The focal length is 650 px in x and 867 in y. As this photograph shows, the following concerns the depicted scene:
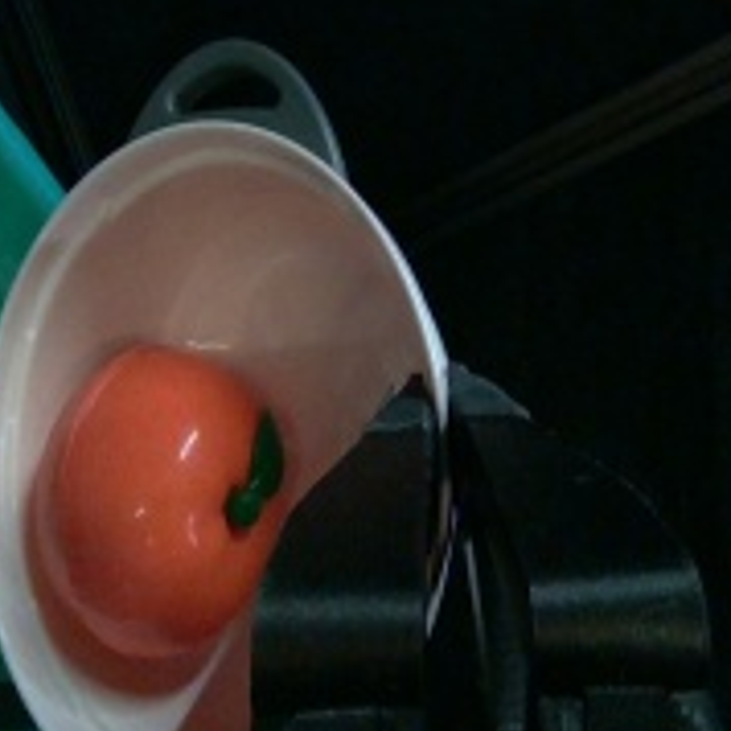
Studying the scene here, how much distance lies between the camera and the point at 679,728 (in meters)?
0.07

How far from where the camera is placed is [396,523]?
86 mm

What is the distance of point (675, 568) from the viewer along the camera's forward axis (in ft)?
0.24

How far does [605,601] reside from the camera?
72 millimetres

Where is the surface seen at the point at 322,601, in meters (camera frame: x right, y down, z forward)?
(-0.005, 0.020, 0.074)

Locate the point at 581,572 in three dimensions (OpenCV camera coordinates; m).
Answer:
(0.025, 0.018, 0.075)

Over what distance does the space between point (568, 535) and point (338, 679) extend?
0.102 ft

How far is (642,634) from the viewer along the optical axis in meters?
0.07

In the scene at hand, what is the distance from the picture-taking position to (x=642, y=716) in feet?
0.23

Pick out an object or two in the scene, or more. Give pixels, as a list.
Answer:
- pot (203, 211)
- orange (154, 498)

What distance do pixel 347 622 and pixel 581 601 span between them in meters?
0.03

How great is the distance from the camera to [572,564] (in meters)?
0.08

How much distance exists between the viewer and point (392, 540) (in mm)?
83
